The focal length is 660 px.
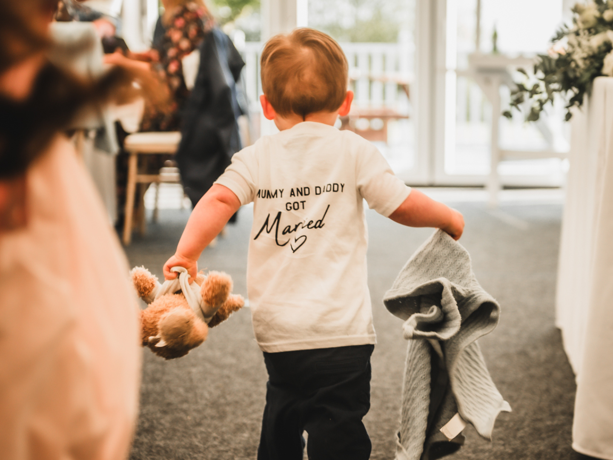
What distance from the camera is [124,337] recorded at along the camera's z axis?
52 centimetres

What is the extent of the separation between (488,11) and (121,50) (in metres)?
3.48

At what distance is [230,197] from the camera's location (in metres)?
0.97

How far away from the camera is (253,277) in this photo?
986 mm

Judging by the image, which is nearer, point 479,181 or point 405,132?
point 479,181

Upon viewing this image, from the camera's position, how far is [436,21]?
16.1 feet

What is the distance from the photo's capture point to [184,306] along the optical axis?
845 millimetres

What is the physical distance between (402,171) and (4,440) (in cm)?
482

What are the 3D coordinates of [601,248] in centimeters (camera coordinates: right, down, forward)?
(54, 3, 120)

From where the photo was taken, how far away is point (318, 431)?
94 centimetres

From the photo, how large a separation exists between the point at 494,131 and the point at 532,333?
2.16m

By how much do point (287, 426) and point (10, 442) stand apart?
0.60 m

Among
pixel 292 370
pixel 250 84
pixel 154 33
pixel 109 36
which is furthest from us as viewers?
pixel 250 84

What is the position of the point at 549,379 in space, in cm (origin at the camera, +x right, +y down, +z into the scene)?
(61, 38, 166)

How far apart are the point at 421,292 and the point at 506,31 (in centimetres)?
443

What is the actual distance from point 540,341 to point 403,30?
155 inches

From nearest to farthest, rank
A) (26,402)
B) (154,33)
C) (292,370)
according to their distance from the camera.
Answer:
1. (26,402)
2. (292,370)
3. (154,33)

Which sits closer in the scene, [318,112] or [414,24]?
[318,112]

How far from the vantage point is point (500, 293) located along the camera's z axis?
2.43 m

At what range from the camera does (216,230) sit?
94 centimetres

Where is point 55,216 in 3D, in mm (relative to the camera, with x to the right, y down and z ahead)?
(-180, -10, 469)

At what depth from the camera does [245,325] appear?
2.13 metres
